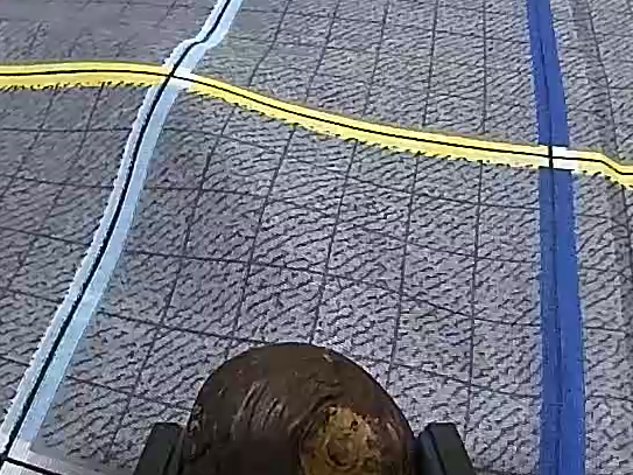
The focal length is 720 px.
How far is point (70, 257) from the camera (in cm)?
15.8
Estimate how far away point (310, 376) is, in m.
0.11
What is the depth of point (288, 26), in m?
0.22
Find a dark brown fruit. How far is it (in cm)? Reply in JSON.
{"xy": [299, 470], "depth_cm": 9.8}
